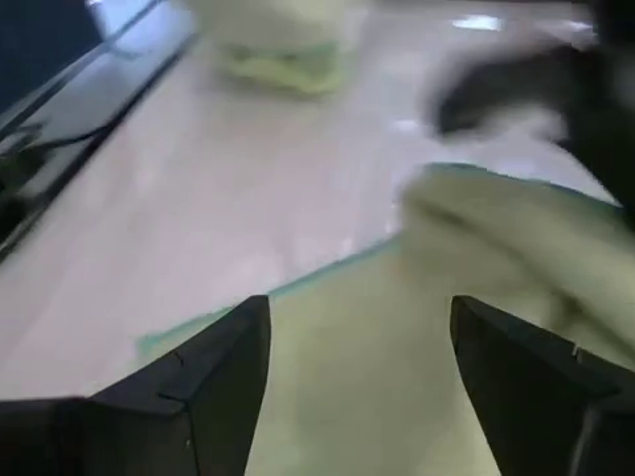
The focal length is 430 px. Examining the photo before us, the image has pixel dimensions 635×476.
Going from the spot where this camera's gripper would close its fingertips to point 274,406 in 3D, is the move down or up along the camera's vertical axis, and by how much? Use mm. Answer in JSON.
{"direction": "down", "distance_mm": 58}

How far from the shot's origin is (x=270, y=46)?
34.6cm

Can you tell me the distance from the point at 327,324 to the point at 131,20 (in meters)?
0.49

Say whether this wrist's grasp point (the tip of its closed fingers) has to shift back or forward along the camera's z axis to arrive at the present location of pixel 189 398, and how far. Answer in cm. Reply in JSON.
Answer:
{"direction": "back", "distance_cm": 5.0}

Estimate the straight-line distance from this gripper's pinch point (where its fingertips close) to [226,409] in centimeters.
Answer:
4.7

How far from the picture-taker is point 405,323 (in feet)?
0.71

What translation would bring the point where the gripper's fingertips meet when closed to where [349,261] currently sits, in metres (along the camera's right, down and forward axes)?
(0.007, -0.006, 0.139)

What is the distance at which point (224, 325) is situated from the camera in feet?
0.28

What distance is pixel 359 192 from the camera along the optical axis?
0.950ft

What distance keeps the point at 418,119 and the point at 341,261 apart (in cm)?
15.4

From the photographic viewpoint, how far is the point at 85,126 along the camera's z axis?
0.37 m

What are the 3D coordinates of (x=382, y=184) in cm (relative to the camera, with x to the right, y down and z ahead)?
(4.4, -3.6, 29.3)

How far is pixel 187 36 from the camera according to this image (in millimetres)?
474

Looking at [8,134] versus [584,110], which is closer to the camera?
[584,110]

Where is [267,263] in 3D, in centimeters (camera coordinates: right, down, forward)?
(-2.9, 1.5, 25.4)

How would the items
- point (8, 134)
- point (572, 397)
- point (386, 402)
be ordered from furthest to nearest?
point (8, 134), point (386, 402), point (572, 397)

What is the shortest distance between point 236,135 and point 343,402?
22.9 cm

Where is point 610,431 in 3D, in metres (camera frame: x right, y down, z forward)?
(0.038, 0.025, 0.055)

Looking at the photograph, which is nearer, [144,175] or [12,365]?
[12,365]

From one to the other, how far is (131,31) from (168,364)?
536mm

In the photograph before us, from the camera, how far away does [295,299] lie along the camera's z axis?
234mm

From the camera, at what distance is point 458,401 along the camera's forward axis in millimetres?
187

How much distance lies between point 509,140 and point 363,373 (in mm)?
213

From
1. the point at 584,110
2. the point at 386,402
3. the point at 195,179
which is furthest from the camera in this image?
the point at 195,179

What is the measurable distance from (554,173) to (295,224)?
0.18m

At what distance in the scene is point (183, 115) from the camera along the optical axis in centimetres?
36.9

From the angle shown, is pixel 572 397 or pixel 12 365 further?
pixel 12 365
